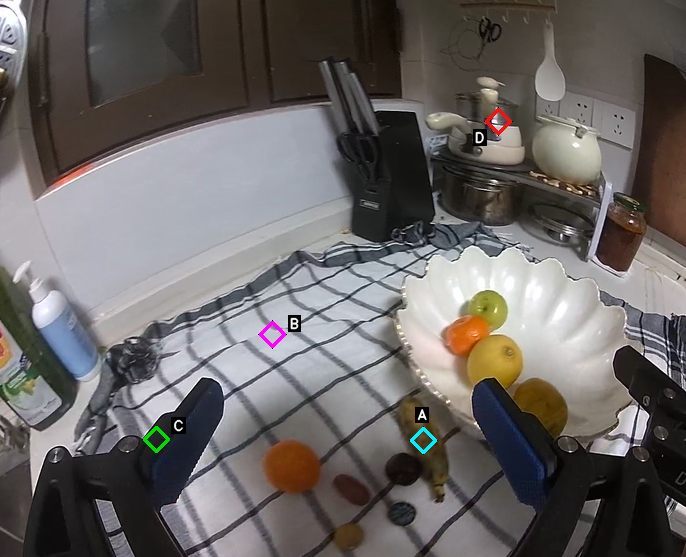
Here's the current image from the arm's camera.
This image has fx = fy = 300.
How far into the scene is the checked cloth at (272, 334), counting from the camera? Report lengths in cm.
36.2 centimeters
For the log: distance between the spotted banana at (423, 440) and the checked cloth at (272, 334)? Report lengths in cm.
22.1 centimeters
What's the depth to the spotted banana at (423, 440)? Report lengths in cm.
21.2 centimeters
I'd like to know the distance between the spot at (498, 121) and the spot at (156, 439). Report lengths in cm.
67.3 centimeters
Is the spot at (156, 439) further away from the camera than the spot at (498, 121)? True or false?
false
